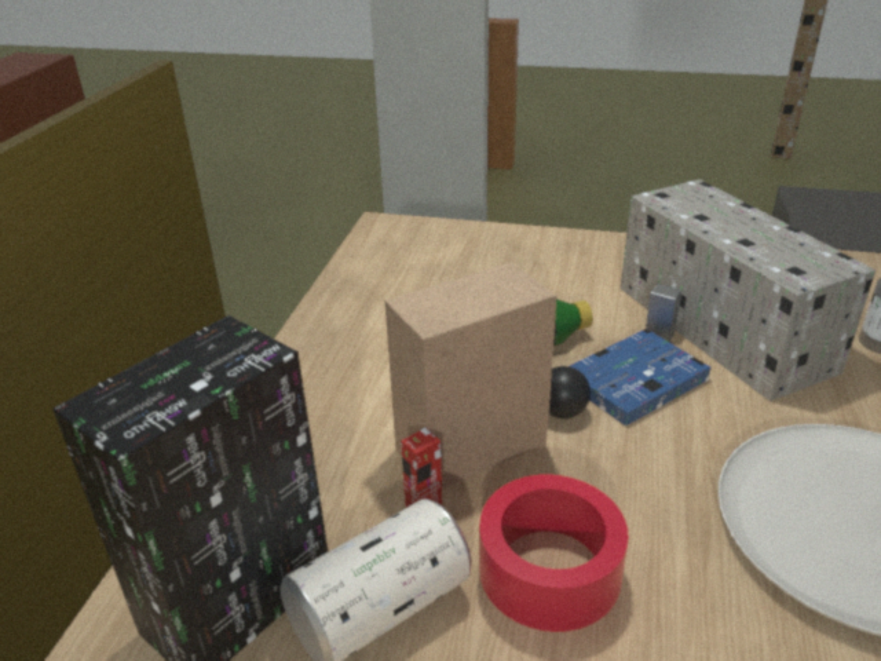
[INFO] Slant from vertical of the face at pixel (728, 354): 0 deg
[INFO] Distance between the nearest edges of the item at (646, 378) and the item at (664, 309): 7mm
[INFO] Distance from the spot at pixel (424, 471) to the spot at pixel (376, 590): 117mm
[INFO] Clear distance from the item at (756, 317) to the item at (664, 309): 6mm
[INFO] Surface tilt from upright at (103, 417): 90 deg
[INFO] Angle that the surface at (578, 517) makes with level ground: 90 deg
